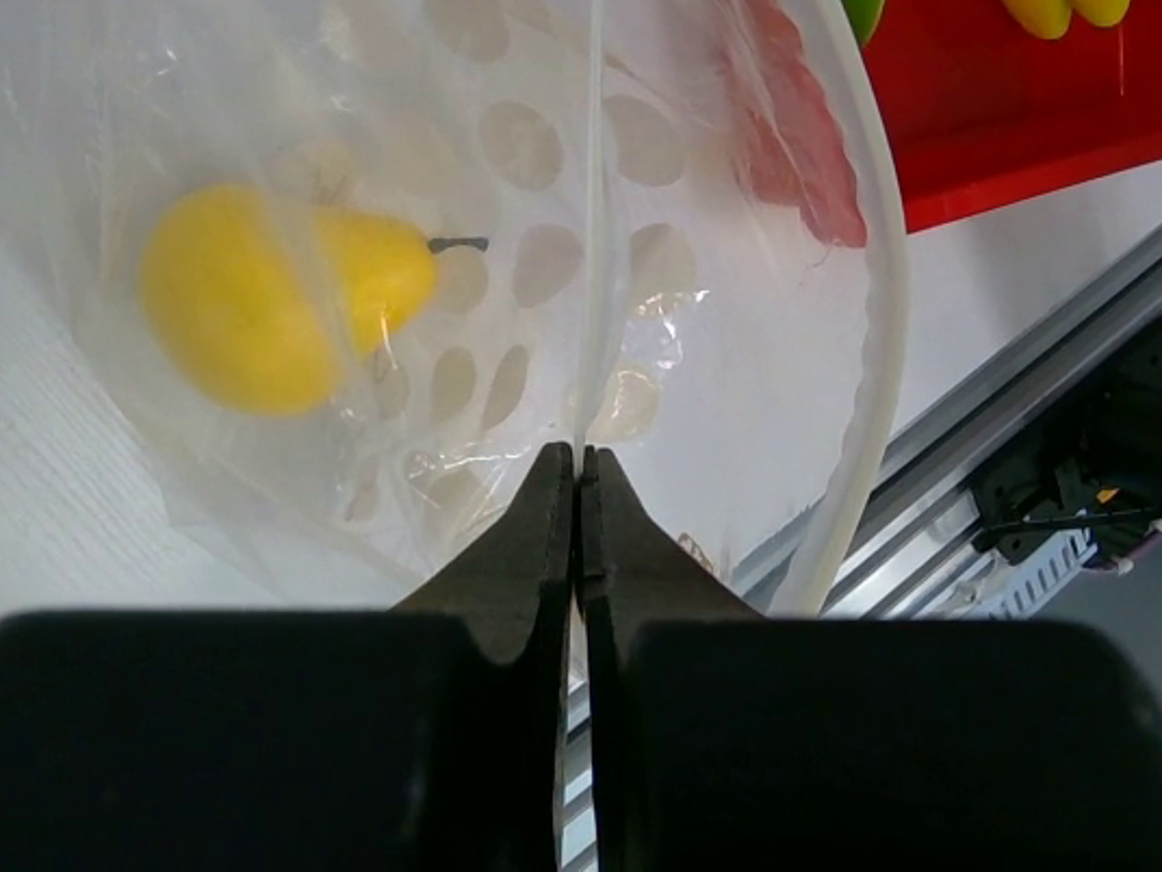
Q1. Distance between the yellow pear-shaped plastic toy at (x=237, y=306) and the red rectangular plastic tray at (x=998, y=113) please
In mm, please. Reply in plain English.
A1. Going straight from the yellow pear-shaped plastic toy at (x=237, y=306) to the red rectangular plastic tray at (x=998, y=113) covers 384 millimeters.

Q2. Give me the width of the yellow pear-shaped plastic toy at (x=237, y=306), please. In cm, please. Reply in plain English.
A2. Edge to edge, the yellow pear-shaped plastic toy at (x=237, y=306) spans 8.7 centimeters.

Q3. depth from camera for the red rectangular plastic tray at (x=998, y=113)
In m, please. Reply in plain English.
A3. The range from the camera to the red rectangular plastic tray at (x=998, y=113) is 0.441 meters.

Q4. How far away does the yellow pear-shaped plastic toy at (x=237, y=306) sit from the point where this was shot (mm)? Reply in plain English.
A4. In camera coordinates, the yellow pear-shaped plastic toy at (x=237, y=306) has a depth of 289 millimeters.

